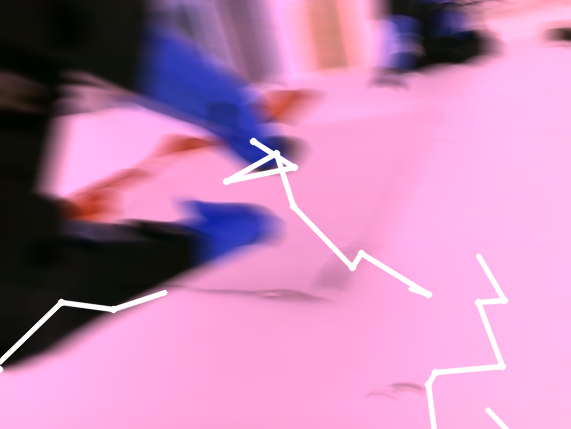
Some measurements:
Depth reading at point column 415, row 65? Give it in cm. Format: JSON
{"estimate_cm": 58.2}

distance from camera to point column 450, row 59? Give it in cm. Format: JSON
{"estimate_cm": 57.0}

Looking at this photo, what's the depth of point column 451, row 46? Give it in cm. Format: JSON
{"estimate_cm": 56.9}

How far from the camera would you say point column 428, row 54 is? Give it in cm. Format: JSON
{"estimate_cm": 57.5}

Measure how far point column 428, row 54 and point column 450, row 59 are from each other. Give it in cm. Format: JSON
{"estimate_cm": 3.0}

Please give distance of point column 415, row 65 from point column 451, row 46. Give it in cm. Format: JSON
{"estimate_cm": 5.4}

